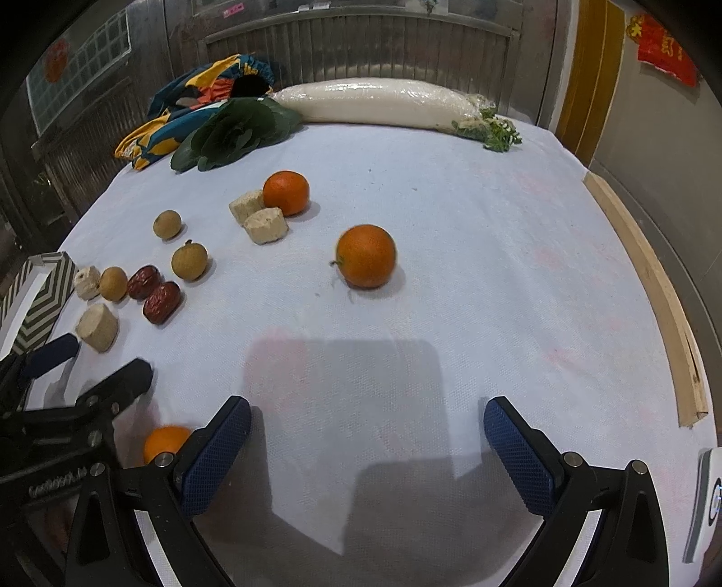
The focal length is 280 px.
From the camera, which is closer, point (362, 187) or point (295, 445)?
point (295, 445)

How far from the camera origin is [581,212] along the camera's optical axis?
0.203 m

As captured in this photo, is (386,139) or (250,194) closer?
(250,194)

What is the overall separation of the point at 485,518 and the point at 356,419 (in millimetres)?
71

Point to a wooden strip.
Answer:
[650, 289]

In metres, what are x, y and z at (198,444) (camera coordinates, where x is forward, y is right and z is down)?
(0.071, -0.052, 0.039)

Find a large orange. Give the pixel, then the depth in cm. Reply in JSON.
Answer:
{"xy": [366, 255], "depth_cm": 12.6}

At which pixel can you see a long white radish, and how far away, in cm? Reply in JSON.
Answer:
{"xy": [375, 102], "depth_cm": 26.5}

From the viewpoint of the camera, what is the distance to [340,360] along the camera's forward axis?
12.5cm

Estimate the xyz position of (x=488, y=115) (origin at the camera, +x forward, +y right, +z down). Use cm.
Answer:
(24.7, 15.4, -25.2)

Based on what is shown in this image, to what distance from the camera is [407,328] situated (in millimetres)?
134

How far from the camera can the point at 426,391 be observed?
117 mm

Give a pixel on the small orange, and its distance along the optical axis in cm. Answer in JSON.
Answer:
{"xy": [166, 443], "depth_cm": 7.9}

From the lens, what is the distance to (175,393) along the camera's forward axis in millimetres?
115

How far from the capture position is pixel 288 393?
0.117m

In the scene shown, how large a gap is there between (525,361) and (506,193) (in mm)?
165

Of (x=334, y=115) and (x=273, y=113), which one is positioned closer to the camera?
(x=273, y=113)

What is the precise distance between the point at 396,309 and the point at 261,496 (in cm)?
10.8

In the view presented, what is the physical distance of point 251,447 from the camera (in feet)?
0.338

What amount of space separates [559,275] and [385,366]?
0.138m

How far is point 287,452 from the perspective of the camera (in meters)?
0.103
